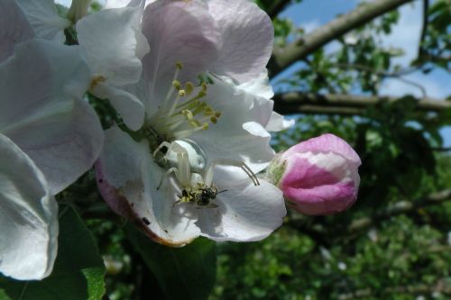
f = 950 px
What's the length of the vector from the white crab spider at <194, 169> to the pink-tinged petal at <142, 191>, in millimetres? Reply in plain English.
The direct distance between the white crab spider at <194, 169> and the pink-tinged petal at <142, 191> works out to 10 millimetres.

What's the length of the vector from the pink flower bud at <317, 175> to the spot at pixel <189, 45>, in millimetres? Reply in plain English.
The direct distance between the pink flower bud at <317, 175> and the spot at pixel <189, 45> works out to 28 millimetres.

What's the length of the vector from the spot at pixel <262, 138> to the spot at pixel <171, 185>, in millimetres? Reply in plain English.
The direct distance between the spot at pixel <262, 138> and the spot at pixel <171, 185> works out to 16 millimetres.

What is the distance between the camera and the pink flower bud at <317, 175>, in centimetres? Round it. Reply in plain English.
The distance from the camera to the pink flower bud at <317, 175> is 15 centimetres.

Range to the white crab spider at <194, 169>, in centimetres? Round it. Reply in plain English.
Along the camera's viewing axis, the white crab spider at <194, 169> is 14 centimetres out.

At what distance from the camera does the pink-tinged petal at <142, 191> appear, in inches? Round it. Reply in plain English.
Seen from the camera, the pink-tinged petal at <142, 191> lies at a depth of 5 inches.

